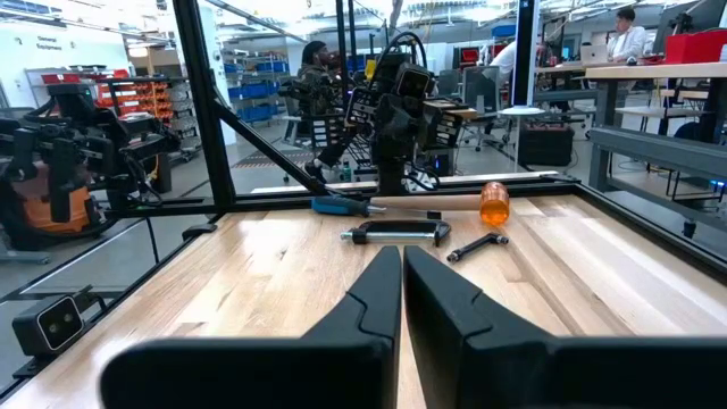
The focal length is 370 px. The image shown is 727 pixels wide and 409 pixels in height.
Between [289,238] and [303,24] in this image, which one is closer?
[289,238]

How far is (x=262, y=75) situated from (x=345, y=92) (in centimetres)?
312.4

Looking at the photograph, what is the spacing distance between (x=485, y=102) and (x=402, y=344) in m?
3.528

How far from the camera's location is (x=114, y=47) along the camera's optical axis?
4.668m

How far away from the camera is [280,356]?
3.6 centimetres

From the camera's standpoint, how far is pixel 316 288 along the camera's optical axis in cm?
47.4

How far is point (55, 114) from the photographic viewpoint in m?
0.745

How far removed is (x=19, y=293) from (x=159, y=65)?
381.5 centimetres

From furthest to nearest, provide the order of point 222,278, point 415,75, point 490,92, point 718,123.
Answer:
point 490,92 > point 718,123 > point 415,75 > point 222,278

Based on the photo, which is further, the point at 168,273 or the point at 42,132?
the point at 42,132

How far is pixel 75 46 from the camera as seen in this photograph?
4292mm

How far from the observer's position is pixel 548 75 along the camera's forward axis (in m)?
4.537

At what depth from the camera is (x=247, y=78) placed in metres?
5.211

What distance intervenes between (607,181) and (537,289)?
185.7 centimetres

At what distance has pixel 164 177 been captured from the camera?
399.2 centimetres

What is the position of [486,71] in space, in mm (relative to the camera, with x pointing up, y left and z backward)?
(1279, -1214, -3547)

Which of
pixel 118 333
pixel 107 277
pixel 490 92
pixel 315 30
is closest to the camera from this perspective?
pixel 118 333

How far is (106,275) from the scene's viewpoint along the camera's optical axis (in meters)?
2.360

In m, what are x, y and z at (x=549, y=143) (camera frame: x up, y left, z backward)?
(0.620, -1.965, -3.825)

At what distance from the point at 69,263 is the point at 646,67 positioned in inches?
133.21

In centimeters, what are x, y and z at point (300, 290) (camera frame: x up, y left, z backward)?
(-11.3, 7.9, -47.4)

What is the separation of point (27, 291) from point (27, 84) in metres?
2.875
